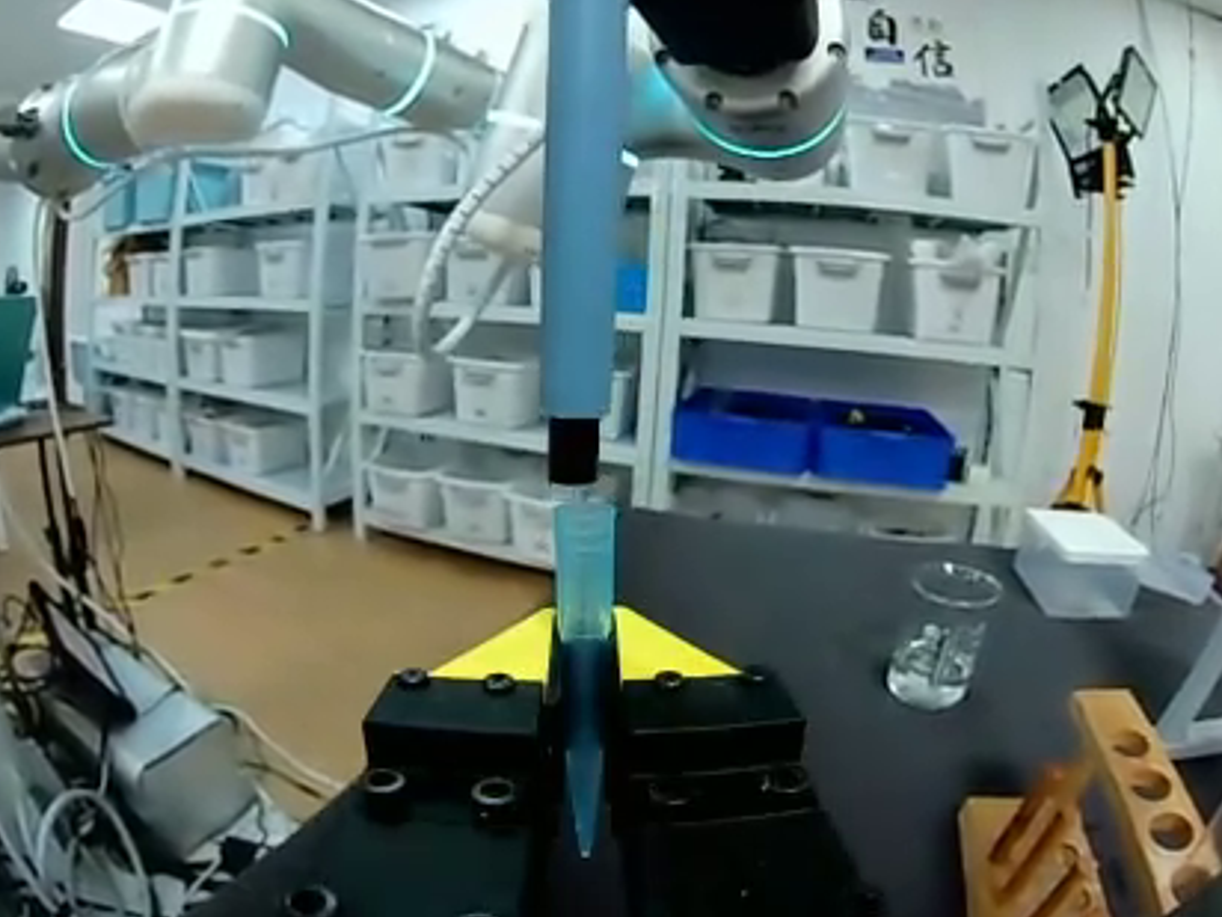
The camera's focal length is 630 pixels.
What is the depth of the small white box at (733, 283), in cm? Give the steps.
Actual size ≈ 24.5 cm
Edges: (695, 283), (775, 283)
Size in the image = 775 − 695 = 80 px
Distance from the camera = focal length × actual size / size in the image = 630 × 24.5 / 80 = 192.9 cm
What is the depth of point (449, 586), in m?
2.068
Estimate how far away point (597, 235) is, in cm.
8.6
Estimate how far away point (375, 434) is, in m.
2.551
